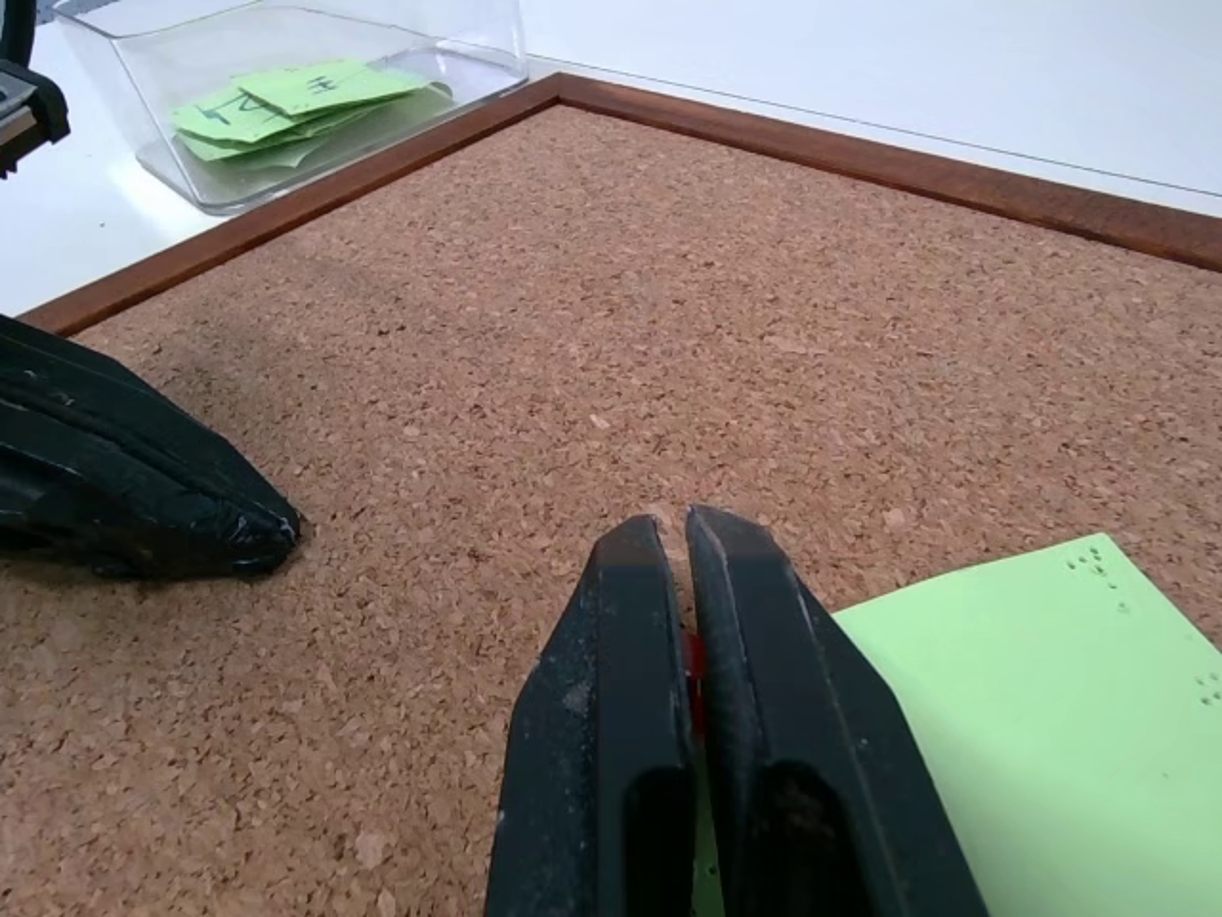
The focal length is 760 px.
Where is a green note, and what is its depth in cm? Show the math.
Position in the image: (294, 90)
Edges: (256, 97), (411, 74)
Apparent span = sqrt((411 - 256)^2 + (97 - 74)^2) = 157 px
Physical span ≈ 5.6 cm
Distance = focal length * physical span / apparent span = 760 * 5.6 / 157 = 27.1 cm
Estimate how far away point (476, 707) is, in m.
0.10
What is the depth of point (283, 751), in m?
0.10
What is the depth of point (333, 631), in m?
0.11
